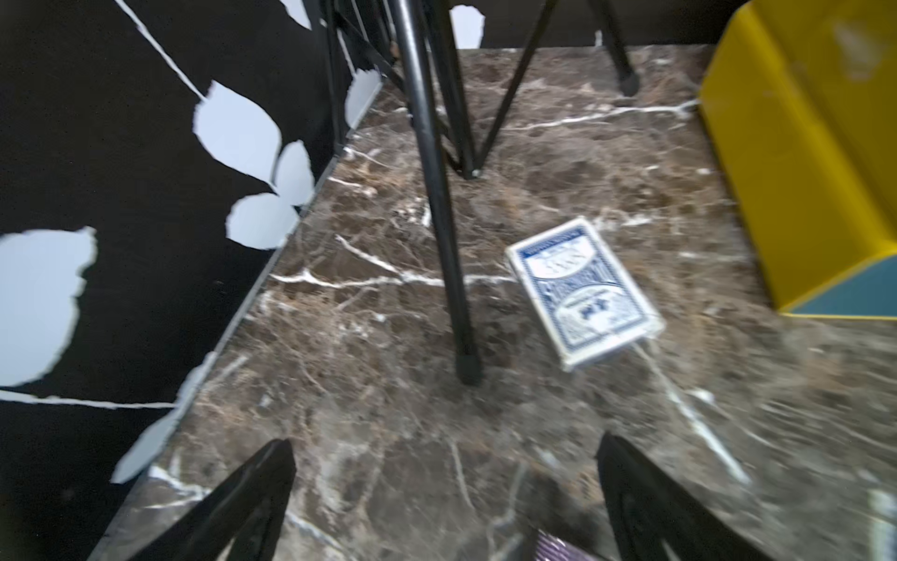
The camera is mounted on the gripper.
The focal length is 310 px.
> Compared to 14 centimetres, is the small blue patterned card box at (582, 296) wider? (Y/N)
N
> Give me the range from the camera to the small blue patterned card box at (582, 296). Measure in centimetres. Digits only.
21.3
